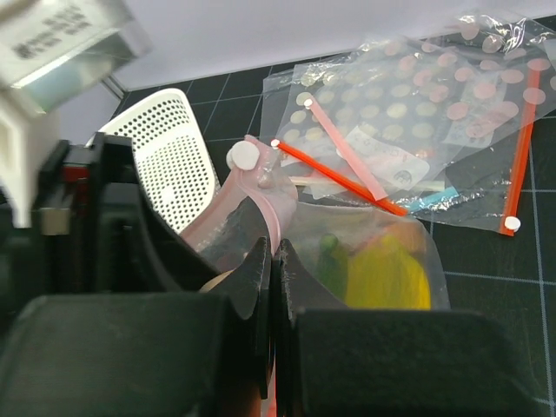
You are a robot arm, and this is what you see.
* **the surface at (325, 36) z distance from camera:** 63.2 cm
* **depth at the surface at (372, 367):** 3.1 cm
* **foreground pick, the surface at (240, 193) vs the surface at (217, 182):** The surface at (240, 193)
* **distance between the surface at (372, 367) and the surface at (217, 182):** 45.0 cm
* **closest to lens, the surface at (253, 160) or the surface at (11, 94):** The surface at (11, 94)
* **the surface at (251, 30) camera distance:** 65.9 cm
